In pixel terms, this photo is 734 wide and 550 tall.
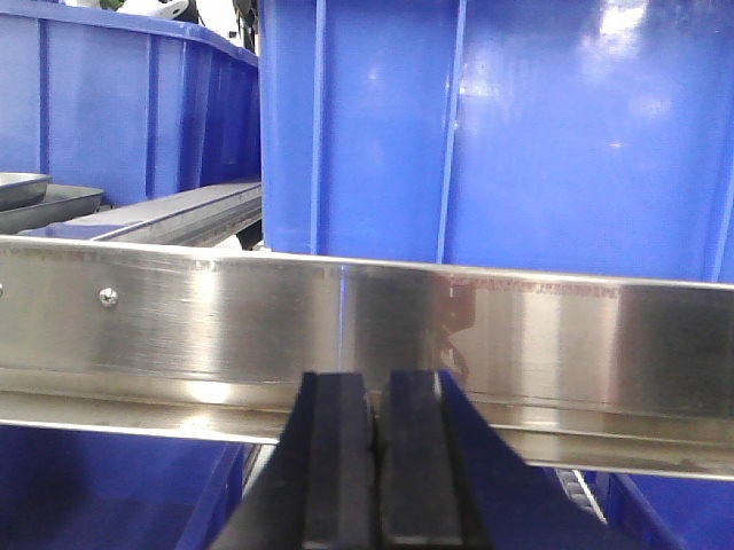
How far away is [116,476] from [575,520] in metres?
0.94

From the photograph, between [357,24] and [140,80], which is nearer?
[357,24]

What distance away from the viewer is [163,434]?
0.858ft

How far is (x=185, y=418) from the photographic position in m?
0.26

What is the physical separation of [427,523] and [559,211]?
22.6 cm

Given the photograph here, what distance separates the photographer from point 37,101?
498mm

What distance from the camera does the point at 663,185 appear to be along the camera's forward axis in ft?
0.89

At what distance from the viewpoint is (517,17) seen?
0.843 feet

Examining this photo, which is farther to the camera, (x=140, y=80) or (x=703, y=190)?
(x=140, y=80)

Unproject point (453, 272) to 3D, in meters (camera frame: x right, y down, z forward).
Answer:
(0.038, 0.007, 0.252)

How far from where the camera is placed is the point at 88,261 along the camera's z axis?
0.849 feet

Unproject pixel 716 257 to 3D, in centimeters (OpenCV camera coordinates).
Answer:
(16.2, 0.0, 26.5)

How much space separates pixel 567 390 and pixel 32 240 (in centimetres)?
25.5

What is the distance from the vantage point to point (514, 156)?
0.888 ft

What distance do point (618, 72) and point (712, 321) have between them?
12.1 centimetres

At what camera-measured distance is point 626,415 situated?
0.865 ft

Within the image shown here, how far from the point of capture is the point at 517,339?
0.863 ft

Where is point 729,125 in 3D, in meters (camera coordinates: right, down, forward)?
(0.166, -0.061, 0.261)

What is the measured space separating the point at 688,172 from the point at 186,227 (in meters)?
0.31

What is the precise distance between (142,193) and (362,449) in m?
0.49
